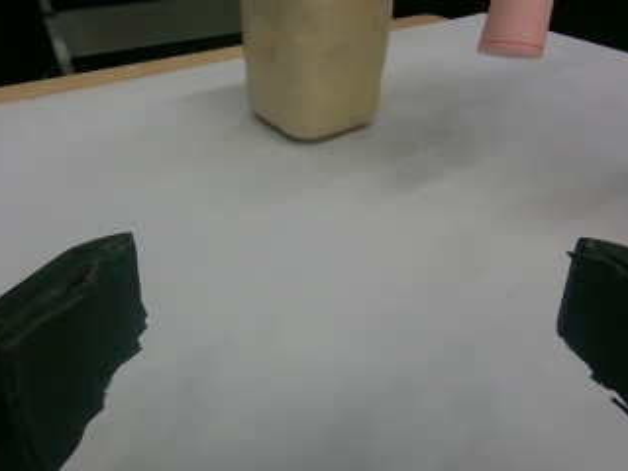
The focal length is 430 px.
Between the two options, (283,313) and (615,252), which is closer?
(615,252)

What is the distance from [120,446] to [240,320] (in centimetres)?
6.5

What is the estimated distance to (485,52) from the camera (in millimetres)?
232

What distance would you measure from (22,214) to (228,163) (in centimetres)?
12.3

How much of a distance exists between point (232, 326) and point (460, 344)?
0.099 m

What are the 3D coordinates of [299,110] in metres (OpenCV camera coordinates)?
(-0.010, -0.084, 0.288)

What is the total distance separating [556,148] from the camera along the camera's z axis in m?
0.321

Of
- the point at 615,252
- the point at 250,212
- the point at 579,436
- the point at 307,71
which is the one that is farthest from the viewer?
the point at 307,71

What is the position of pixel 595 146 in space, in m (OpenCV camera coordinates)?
(0.215, -0.068, 0.325)

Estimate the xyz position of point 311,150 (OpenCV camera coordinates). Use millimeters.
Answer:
(-2, -61, 303)

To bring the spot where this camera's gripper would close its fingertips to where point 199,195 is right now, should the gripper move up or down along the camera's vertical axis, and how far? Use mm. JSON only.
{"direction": "up", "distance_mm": 32}

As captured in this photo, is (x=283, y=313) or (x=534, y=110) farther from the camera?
(x=534, y=110)

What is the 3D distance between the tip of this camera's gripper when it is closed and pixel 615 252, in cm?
5.9

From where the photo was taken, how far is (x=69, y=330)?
6.7cm

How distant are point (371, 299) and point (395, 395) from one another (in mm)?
48

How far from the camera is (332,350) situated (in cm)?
17.8

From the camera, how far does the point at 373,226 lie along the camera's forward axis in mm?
241

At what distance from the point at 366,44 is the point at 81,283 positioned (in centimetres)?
25.7

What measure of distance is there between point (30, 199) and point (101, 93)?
0.157 m

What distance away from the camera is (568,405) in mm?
164

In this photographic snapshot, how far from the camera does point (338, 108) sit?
0.974 ft

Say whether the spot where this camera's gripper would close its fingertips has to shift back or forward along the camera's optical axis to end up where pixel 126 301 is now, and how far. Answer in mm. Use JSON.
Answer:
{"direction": "back", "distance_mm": 32}

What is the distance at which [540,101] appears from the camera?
1.272 feet

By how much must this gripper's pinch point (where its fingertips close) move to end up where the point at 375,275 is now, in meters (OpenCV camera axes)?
(0.022, 0.012, 0.098)

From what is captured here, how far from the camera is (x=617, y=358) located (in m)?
0.075

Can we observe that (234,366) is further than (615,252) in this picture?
Yes

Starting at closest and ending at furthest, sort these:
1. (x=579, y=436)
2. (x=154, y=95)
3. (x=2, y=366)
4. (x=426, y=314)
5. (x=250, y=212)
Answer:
(x=2, y=366)
(x=579, y=436)
(x=426, y=314)
(x=250, y=212)
(x=154, y=95)
